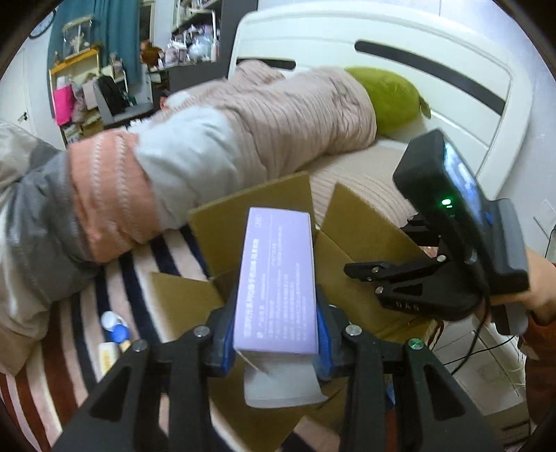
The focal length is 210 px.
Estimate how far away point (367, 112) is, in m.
0.433
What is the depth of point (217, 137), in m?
0.284
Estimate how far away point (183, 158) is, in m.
0.266
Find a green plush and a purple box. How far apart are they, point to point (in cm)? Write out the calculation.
Green plush: pixel (396, 101), depth ≈ 41.5 cm
Purple box: pixel (277, 300), depth ≈ 9.8 cm
Offset in the image plane ≈ 49.5 cm
Depth offset = 41.5 - 9.8 = 31.7 cm
Total distance = sqrt(offset in the image plane^2 + depth offset^2) = sqrt(49.5^2 + 31.7^2) = 58.8 cm
